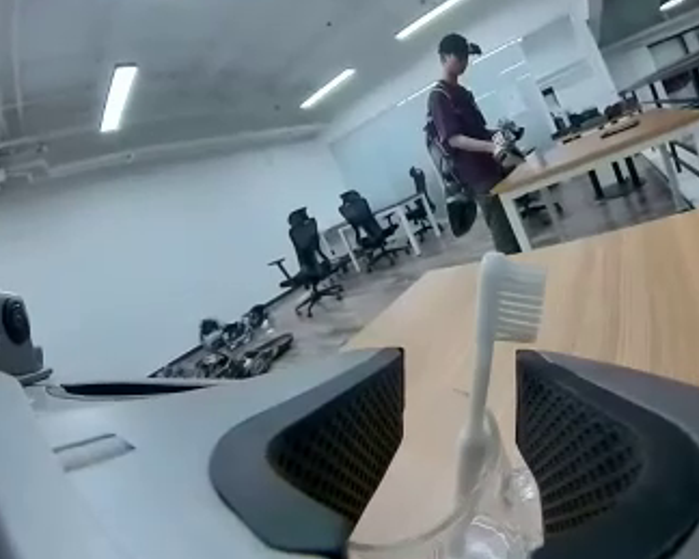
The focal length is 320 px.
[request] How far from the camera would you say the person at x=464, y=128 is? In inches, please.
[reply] I'd estimate 66.8 inches.
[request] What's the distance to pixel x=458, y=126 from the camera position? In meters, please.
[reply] It's about 1.683 meters away.
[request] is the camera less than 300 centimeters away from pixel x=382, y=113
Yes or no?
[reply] No.
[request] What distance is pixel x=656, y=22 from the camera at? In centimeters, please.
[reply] Approximately 231.7 centimeters.
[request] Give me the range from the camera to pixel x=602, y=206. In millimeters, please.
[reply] Roughly 2179 millimeters from the viewpoint.
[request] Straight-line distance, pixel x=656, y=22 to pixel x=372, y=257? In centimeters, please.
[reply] Around 579.3 centimeters.
